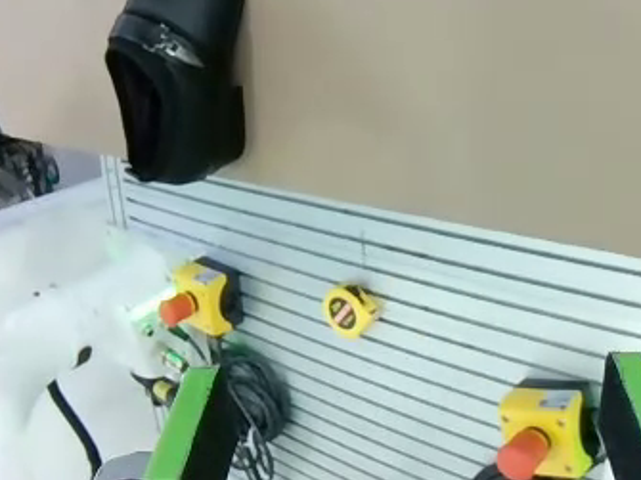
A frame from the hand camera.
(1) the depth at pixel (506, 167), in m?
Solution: It's 0.442 m away.
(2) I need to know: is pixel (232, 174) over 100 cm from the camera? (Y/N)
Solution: N
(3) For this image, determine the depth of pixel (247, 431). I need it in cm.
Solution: About 98.0 cm.
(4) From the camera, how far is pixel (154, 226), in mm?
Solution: Roughly 1023 mm.
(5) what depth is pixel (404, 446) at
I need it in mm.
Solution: Roughly 818 mm from the viewpoint.
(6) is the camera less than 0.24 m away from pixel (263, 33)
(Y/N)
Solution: N
